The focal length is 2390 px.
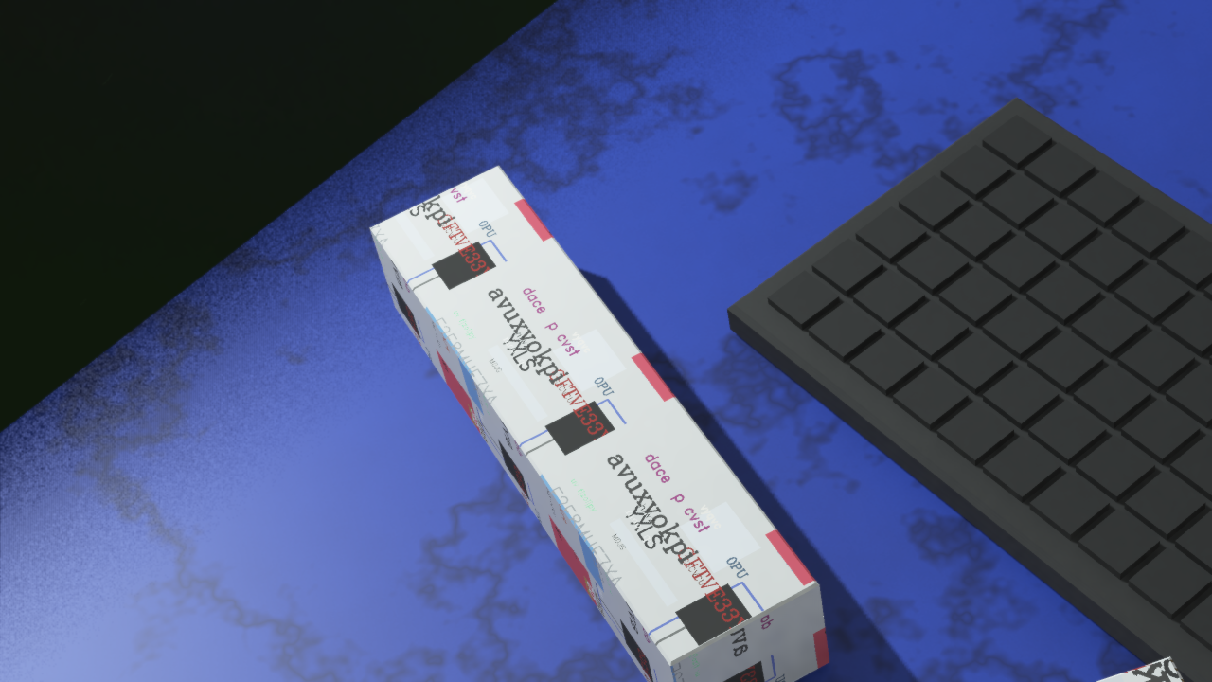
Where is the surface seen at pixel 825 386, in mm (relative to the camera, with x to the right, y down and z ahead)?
(67, 14, 734)

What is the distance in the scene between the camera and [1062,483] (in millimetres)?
692

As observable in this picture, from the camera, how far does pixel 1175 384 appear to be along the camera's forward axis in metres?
0.713

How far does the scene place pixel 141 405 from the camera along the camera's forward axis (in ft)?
2.578

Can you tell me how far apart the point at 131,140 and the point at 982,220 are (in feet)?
1.995

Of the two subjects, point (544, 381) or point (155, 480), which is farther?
point (155, 480)

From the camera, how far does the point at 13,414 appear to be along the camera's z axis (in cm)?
127.8

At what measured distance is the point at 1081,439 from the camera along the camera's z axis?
27.62 inches

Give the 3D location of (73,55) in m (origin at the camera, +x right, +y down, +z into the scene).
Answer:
(-0.265, -0.142, 1.187)

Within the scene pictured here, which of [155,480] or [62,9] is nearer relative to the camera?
[155,480]

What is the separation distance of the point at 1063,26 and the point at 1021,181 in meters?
0.094

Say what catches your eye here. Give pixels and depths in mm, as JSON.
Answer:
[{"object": "box", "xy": [599, 444], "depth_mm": 696}]

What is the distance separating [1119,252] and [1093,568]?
11.8 centimetres

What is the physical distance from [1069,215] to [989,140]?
42mm

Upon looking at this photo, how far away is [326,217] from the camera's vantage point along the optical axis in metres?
0.830

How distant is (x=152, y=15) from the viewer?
1212 millimetres

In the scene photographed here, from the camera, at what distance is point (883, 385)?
0.725m

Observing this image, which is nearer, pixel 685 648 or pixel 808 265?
pixel 685 648
